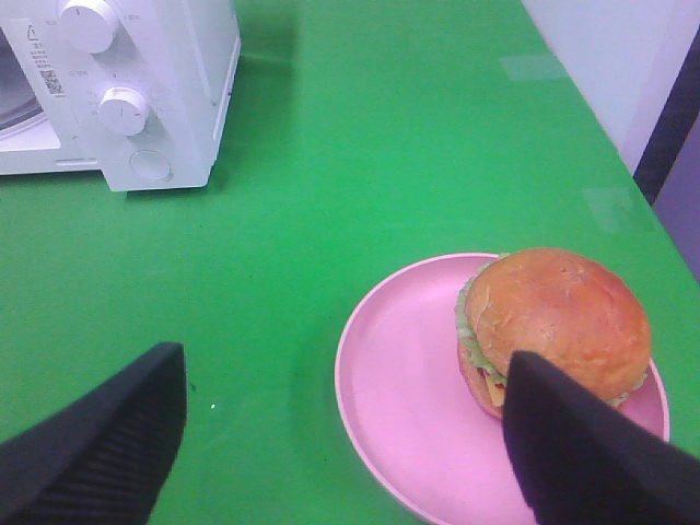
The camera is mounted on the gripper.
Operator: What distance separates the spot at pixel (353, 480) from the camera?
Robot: Somewhere near 35.2cm.
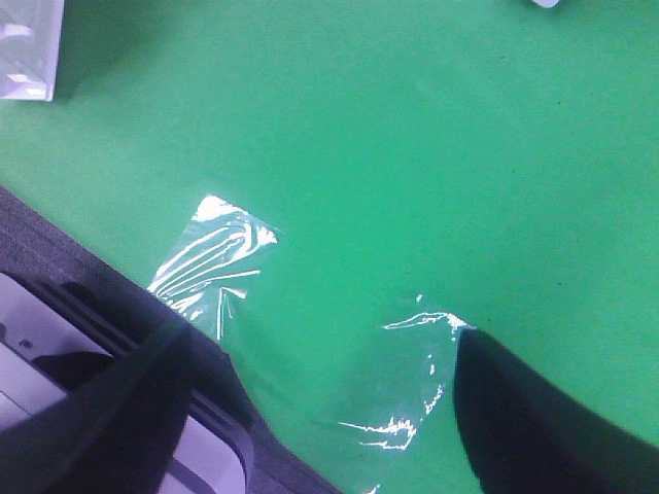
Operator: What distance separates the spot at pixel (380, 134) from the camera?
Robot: Somewhere near 35.9cm.
